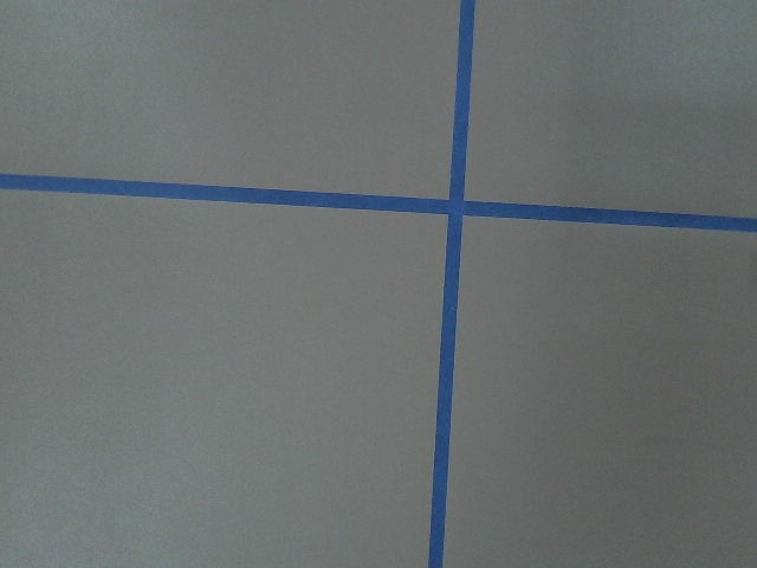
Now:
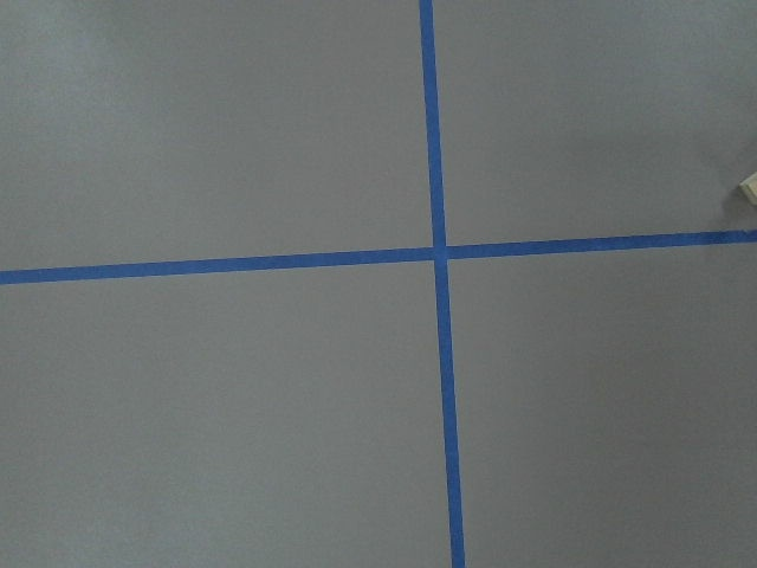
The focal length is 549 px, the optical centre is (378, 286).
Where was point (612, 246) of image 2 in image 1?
[643, 222]
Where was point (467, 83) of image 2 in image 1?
[508, 22]
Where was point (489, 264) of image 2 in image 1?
[507, 226]
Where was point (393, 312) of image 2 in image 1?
[396, 267]
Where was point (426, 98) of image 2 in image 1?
[460, 33]
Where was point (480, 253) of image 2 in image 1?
[500, 213]
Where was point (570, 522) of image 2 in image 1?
[562, 514]
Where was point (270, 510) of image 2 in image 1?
[238, 467]
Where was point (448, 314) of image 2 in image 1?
[457, 275]
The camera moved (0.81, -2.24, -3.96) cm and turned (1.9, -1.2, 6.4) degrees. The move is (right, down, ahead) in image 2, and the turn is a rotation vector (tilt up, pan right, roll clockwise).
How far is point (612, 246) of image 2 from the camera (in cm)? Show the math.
In image 1: (643, 222)
Lens distortion: small
With the camera's turn undone = (643, 222) rotated by (-1.9, 1.2, -6.4) degrees = (648, 210)
Disparity in x = 648 − 612 = 36 px
Pixels from centre = 648 − 378 = 270 px
Depth = (focal length × move right − pixels from centre × move ahead) ÷ disparity = (549 × 0.81 − 270 × (-3.96)) ÷ 36 = (444.69 − (-1069.2)) ÷ 36 = 1513.89 ÷ 36 = 42.1 cm
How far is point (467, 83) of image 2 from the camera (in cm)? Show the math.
In image 1: (508, 22)
Lens distortion: small
With the camera's turn undone = (508, 22) rotated by (-1.9, 1.2, -6.4) degrees = (489, 30)
Disparity in y = 30 − 83 = -53 px
Pixels from centre = 30 − 286 = -256 px
Depth = (focal length × move down − pixels from centre × move ahead) ÷ disparity = (549 × (-2.24) − (-256) × (-3.96)) ÷ (-53) = (-1229.76 − 1013.76) ÷ (-53) = -2243.52 ÷ (-53) = 42.3 cm
